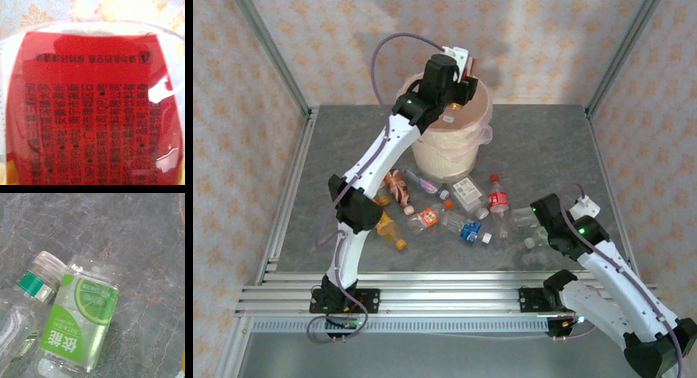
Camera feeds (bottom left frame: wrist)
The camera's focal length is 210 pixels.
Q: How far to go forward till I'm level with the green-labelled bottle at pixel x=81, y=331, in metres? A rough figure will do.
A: 0.07 m
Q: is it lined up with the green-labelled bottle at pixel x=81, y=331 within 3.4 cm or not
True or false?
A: false
